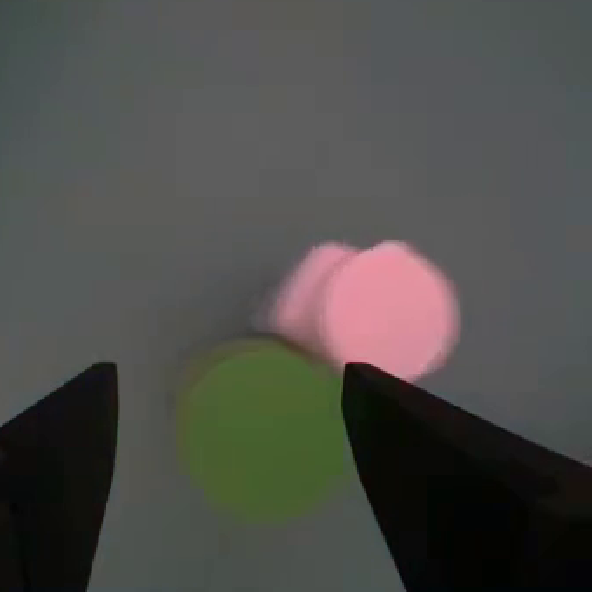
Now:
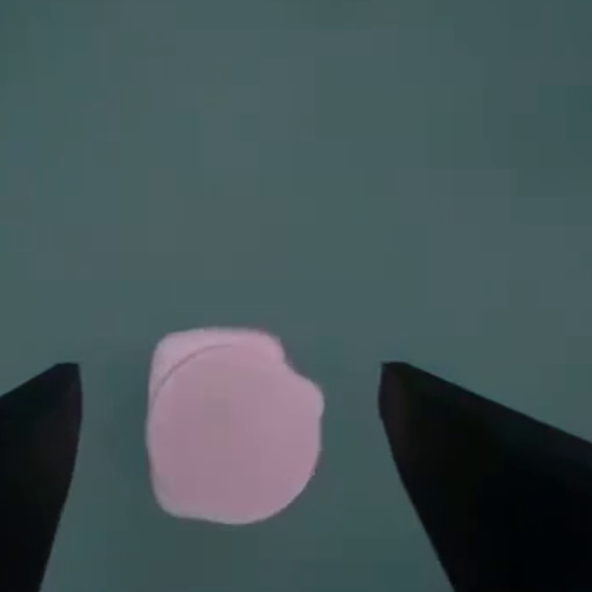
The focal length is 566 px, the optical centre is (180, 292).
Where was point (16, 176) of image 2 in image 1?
[153, 104]
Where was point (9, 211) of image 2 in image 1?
[150, 134]
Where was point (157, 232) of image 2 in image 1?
[277, 144]
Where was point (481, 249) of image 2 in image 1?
[559, 141]
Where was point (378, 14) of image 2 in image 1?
out of view
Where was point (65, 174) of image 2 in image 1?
[194, 100]
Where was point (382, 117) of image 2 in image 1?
[464, 30]
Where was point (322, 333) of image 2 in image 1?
[426, 221]
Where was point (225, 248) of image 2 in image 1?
[337, 154]
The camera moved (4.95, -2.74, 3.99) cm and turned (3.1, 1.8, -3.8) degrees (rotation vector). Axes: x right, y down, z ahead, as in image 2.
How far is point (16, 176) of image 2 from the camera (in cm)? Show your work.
Same point in image 1: (153, 104)
Lens distortion: small
Without the rotation = (153, 104) rotated by (-3.1, -1.8, 3.8) degrees = (147, 135)
Parallax in x = 147 - 16 = 131 px
Pixels from centre = 147 - 180 = -33 px
Depth = (focal length * move right - pixels from centre * move ahead) / parallax = (566 * 4.95 - (-33) * 3.99) / 131 = (2801.7 - (-131.67)) / 131 = 2933.37 / 131 = 22.4 cm
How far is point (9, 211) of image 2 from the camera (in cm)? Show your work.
Same point in image 1: (150, 134)
Lens distortion: small
Without the rotation = (150, 134) rotated by (-3.1, -1.8, 3.8) degrees = (142, 164)
Parallax in x = 142 - 9 = 133 px
Pixels from centre = 142 - 180 = -38 px
Depth = (focal length * move right - pixels from centre * move ahead) / parallax = (566 * 4.95 - (-38) * 3.99) / 133 = (2801.7 - (-151.62)) / 133 = 2953.32 / 133 = 22.2 cm
